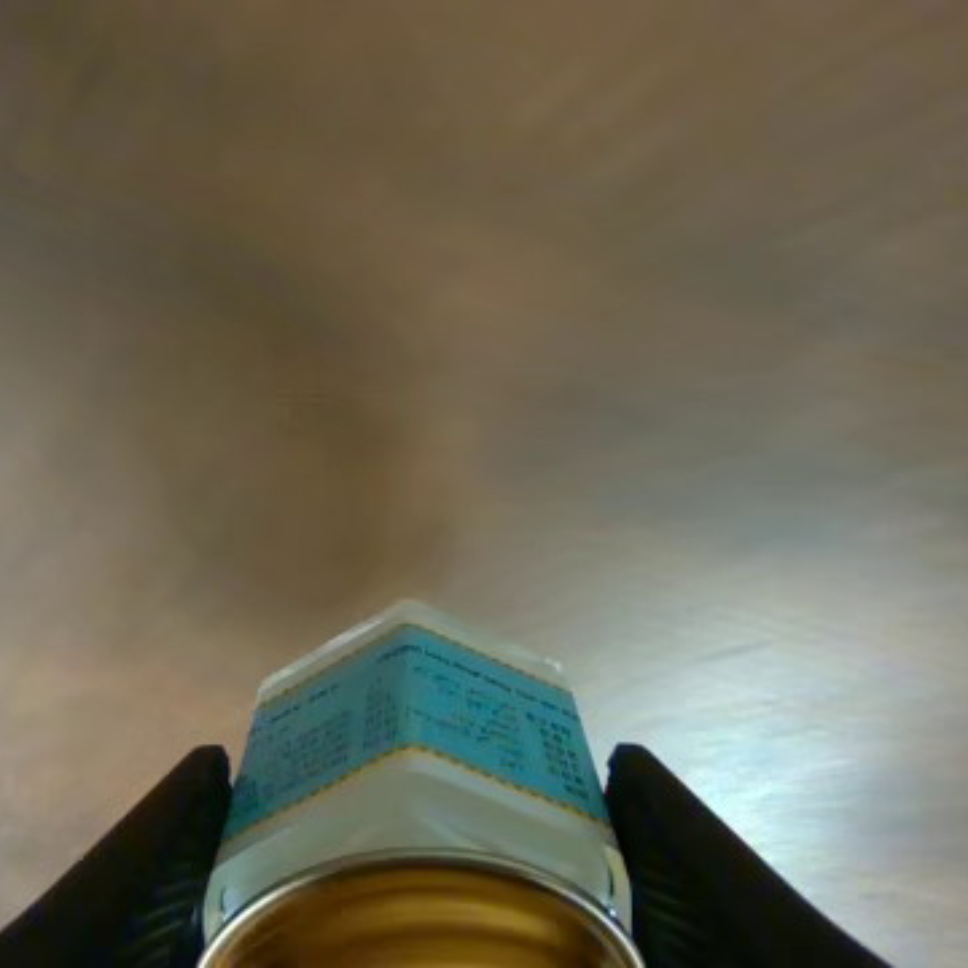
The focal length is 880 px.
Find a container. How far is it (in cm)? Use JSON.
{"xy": [418, 832], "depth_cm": 7.2}
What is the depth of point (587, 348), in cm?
12.8
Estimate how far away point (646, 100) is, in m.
0.119
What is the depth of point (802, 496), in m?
0.140
